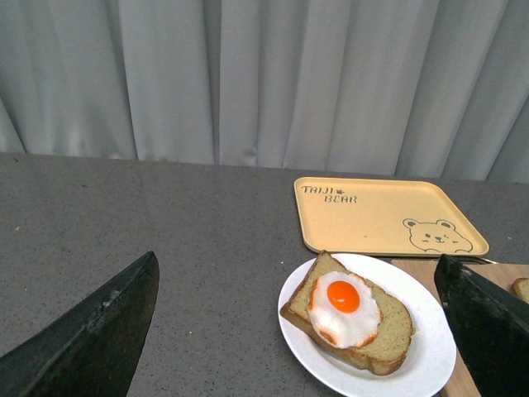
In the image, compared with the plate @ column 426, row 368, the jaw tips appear higher.
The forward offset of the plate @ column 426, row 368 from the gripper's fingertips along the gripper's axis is 13.4 cm.
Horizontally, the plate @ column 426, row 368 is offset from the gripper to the right.
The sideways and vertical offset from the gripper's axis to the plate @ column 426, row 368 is 16.4 cm right and 25.4 cm down.
